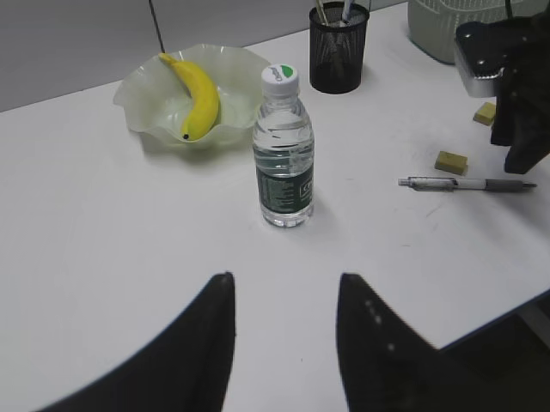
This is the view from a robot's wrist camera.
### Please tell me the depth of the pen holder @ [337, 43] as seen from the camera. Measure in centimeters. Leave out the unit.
56.6

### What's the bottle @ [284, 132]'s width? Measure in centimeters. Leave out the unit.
5.4

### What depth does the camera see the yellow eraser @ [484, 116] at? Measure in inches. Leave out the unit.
21.5

